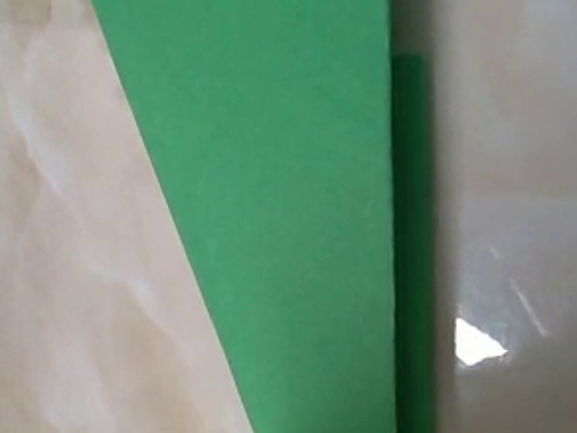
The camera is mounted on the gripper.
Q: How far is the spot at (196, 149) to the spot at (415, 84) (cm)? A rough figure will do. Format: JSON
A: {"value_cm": 3}
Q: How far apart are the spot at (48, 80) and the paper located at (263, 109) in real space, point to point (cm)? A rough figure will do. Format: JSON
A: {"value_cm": 5}
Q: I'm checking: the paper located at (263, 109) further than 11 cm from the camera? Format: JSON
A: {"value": false}
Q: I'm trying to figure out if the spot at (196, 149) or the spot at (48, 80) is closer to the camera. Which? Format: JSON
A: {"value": "spot at (196, 149)"}
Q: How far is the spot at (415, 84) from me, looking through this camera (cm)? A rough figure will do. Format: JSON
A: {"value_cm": 7}
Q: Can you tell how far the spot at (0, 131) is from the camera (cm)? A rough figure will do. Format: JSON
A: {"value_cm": 13}
